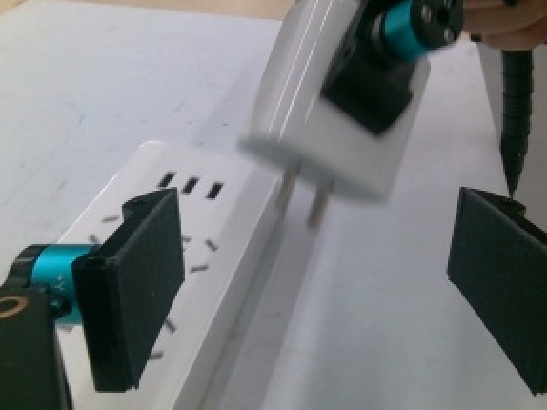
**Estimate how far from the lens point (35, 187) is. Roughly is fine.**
About 26 centimetres.

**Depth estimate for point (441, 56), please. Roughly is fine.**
Looks like 39 centimetres.

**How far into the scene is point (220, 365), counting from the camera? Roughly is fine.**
Roughly 18 centimetres.

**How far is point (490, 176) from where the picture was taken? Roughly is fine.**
I'd estimate 27 centimetres.

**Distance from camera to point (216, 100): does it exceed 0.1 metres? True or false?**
true

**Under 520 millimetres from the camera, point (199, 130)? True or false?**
true

